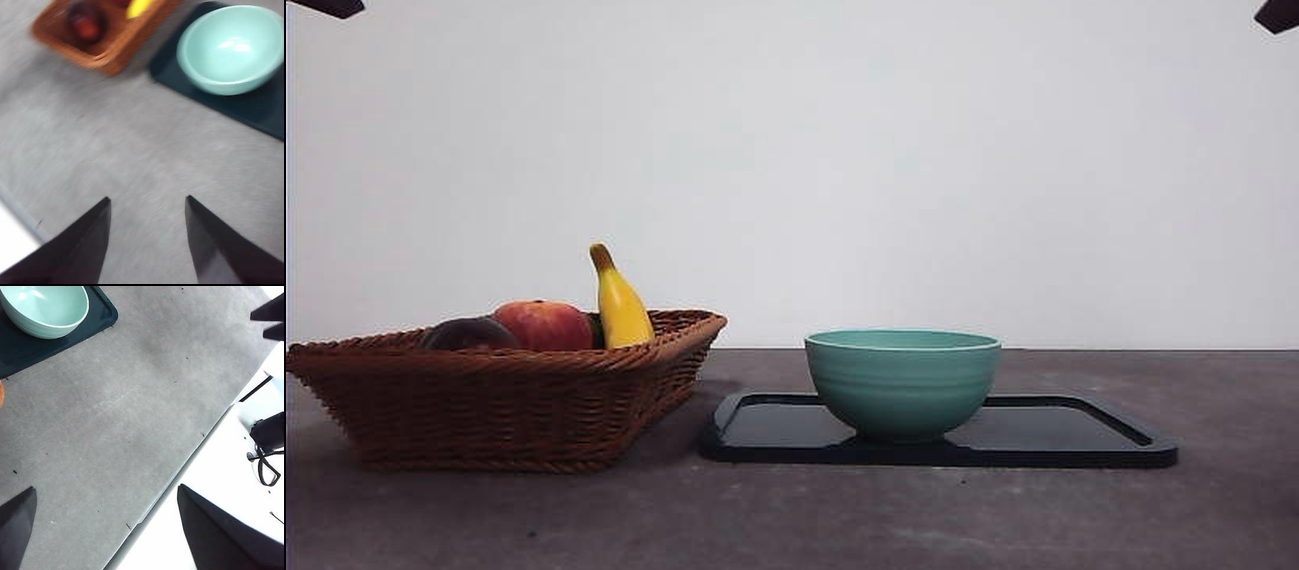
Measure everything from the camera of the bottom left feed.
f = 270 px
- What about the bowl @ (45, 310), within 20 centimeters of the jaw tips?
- Nope.
